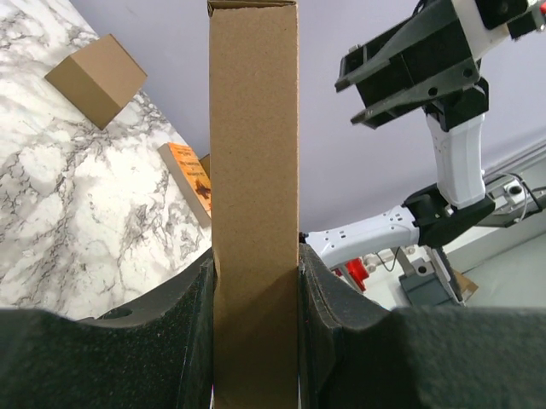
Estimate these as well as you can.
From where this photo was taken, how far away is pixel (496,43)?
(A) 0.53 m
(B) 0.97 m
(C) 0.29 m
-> C
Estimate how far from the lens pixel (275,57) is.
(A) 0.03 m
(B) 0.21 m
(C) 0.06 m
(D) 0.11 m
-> D
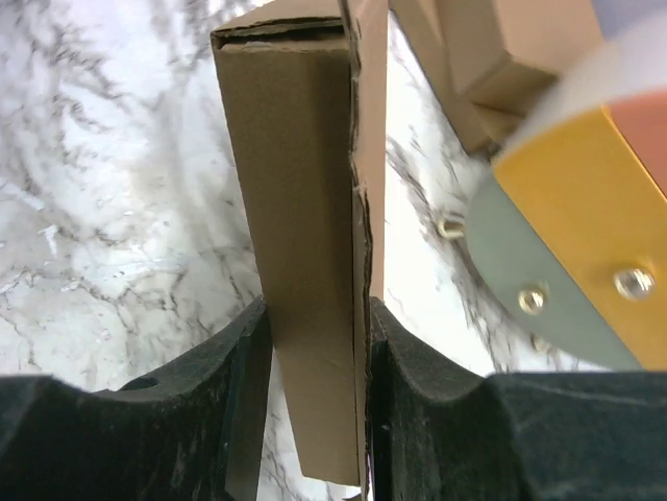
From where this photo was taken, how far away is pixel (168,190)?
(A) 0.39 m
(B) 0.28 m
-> B
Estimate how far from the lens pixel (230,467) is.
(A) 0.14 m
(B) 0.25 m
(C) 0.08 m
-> C
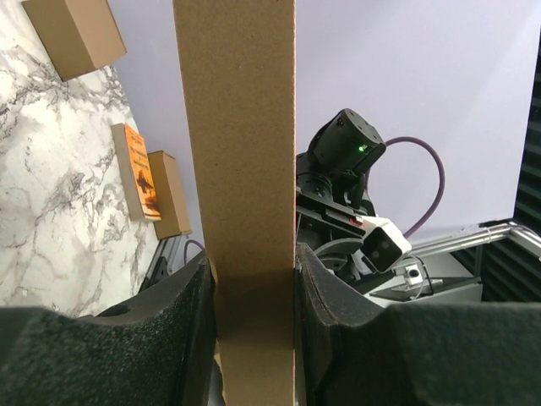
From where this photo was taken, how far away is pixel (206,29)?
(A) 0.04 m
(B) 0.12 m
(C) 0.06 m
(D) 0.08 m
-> D
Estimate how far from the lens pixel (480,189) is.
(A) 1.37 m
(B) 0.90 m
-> B
